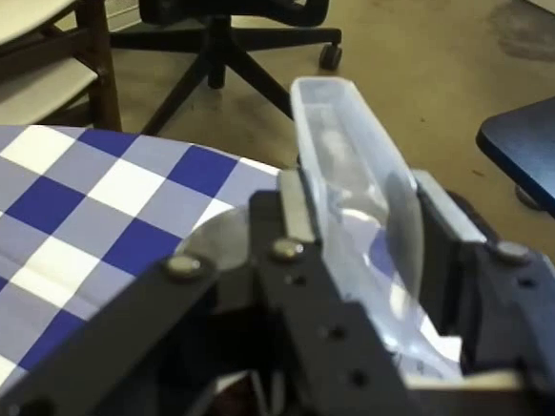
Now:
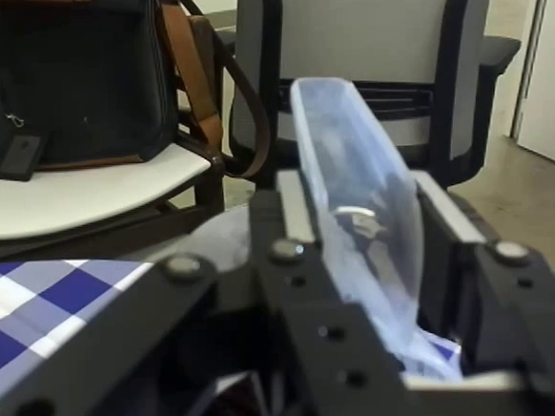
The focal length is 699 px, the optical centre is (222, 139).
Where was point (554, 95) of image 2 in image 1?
out of view
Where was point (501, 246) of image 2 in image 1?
on the gripper
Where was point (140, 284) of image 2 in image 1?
on the gripper
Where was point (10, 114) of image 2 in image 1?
out of view
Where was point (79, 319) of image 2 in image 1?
out of view
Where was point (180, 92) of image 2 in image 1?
out of view
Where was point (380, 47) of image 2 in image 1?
out of view
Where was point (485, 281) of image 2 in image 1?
on the gripper
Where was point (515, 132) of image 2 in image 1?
out of view
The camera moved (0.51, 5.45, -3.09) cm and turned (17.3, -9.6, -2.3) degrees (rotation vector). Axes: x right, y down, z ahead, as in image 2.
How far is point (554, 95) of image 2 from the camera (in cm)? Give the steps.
In image 1: out of view, so can't triangulate
Depth by eye: about 294.0 cm
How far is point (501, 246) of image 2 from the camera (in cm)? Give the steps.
In image 1: it moves with the camera, so can't triangulate
Depth by eye: about 13.0 cm
